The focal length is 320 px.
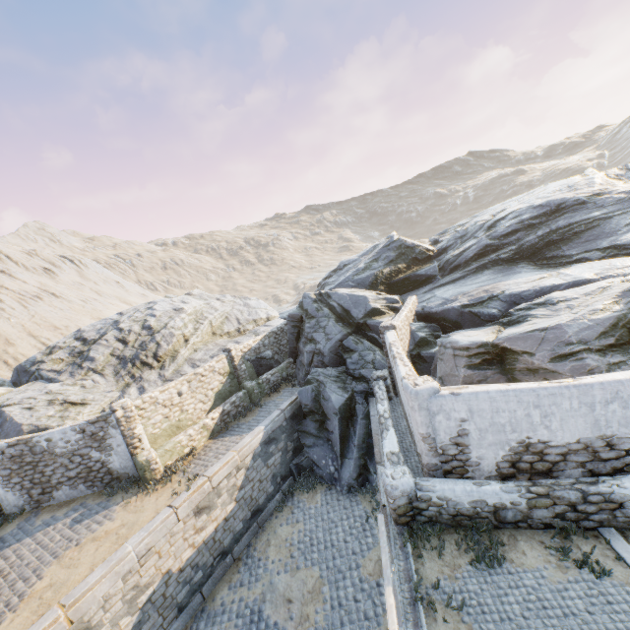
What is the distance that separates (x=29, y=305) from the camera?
4334cm

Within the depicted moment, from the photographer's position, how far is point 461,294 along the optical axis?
16.0 m

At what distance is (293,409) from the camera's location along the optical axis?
15.7 m

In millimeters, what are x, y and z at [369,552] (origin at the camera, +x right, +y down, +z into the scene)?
(1852, 8060, 10680)

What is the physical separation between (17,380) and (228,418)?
51.3ft

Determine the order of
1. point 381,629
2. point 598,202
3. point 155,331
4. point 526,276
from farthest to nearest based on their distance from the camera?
point 155,331 → point 598,202 → point 526,276 → point 381,629

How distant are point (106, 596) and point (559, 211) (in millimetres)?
25078

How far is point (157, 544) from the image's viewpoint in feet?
31.9

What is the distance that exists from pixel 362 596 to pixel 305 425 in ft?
22.8

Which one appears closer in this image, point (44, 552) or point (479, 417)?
point (479, 417)

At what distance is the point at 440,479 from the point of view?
7406 mm

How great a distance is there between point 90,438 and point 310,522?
9.28 m

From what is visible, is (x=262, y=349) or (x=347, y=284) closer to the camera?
(x=262, y=349)

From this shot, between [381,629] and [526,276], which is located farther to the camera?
[526,276]

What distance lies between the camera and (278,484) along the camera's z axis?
46.9 feet

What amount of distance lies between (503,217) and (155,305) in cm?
2616

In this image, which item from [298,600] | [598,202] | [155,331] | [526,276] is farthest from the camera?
[155,331]

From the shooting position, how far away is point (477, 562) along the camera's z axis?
636 cm

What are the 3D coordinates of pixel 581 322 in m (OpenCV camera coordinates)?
(7.67, 0.21, 9.07)

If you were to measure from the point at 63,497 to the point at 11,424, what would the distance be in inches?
187

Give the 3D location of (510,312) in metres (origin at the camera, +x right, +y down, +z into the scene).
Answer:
(8.02, -0.10, 12.93)

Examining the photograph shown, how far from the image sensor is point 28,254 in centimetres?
6569

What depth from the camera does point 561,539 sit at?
637 centimetres
